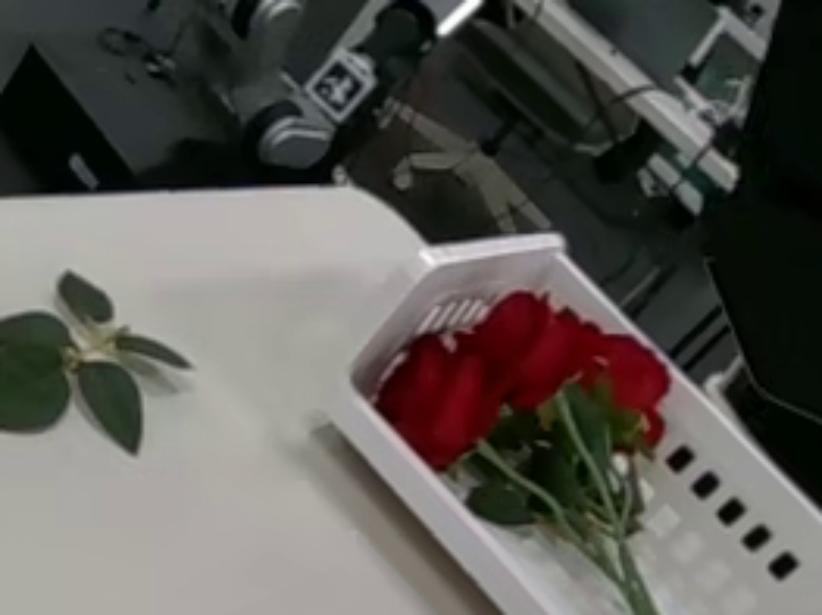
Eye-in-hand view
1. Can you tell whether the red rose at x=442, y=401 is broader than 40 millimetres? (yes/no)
Yes
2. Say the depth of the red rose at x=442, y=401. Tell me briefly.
The z-distance from the camera to the red rose at x=442, y=401 is 72.0 centimetres.
